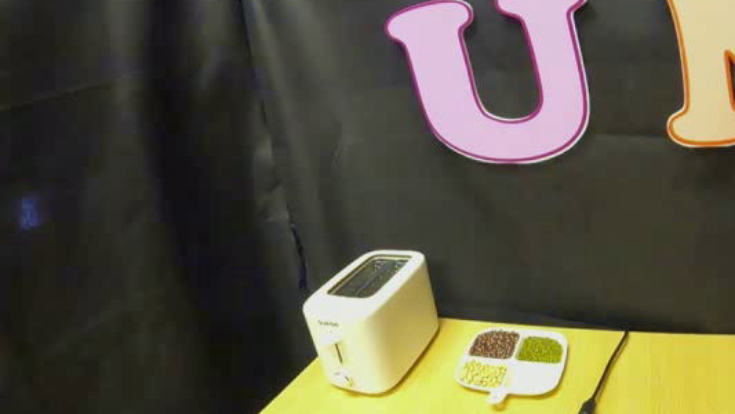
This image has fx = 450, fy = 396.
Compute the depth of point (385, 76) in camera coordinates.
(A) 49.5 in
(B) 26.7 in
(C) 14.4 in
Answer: B
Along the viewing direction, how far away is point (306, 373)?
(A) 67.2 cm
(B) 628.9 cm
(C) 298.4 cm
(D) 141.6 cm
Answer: A
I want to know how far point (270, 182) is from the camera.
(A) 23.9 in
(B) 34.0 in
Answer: B
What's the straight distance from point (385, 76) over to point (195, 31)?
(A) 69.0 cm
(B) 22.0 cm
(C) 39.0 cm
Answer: C
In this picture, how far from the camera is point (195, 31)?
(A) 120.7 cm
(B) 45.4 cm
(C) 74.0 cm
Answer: C
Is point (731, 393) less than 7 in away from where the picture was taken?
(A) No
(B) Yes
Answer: A
